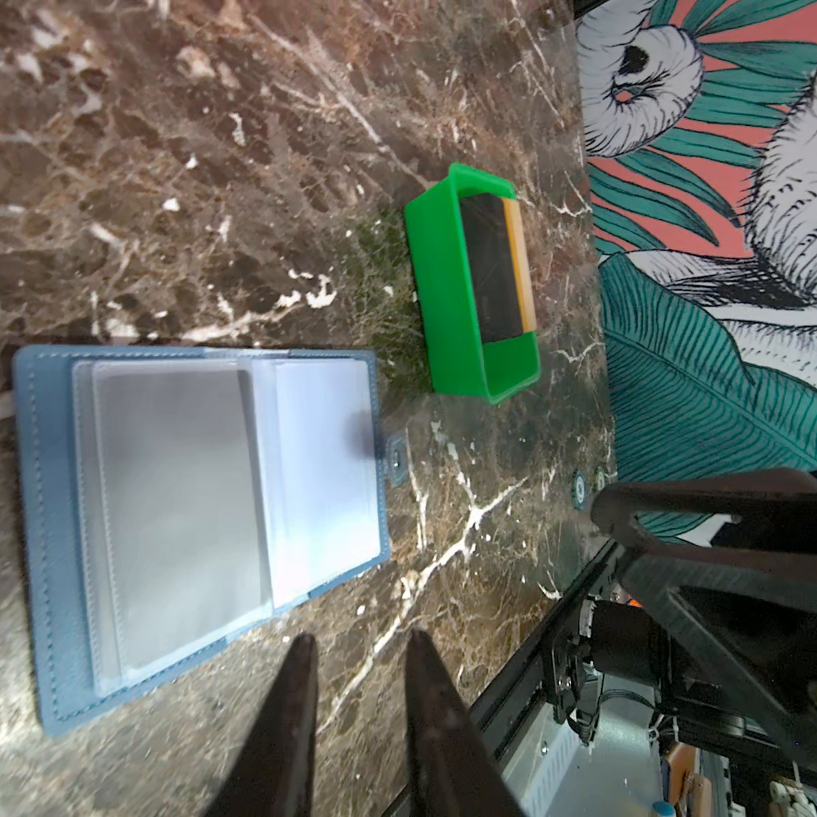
Which half of the picture would contain the grey credit card seen at (178, 509), left or right, after a flip that keeps the left and right edges where they are?
a. right
b. left
Answer:
b. left
A rangefinder aimed at the tan card seen at (519, 261) accidentally measured the grey credit card seen at (178, 509) instead. Is the resulting reading for the tan card seen at (519, 261) too low or too high?
a. too low
b. too high
Answer:
a. too low
Would a gripper moving from the tan card seen at (519, 261) to the grey credit card seen at (178, 509) need to go leftward in the frame?
a. yes
b. no
Answer:
a. yes
If you swept your eyes up from the bottom edge of the picture, which of the grey credit card seen at (178, 509) or the tan card seen at (519, 261) would you come to first?
a. the tan card
b. the grey credit card
Answer:
b. the grey credit card
With y growing downward, would a filter keeping objects whose y is smaller than the y of the grey credit card seen at (178, 509) keep the tan card seen at (519, 261)?
a. yes
b. no
Answer:
a. yes
